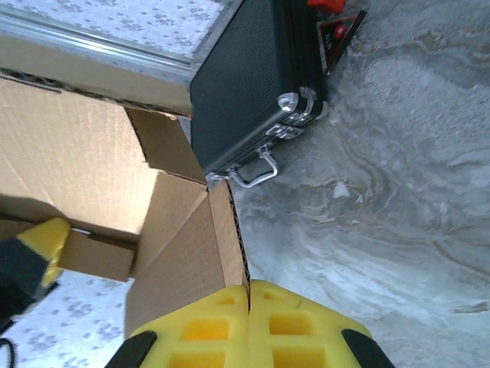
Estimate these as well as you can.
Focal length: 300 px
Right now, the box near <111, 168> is 153 mm from the gripper tips.
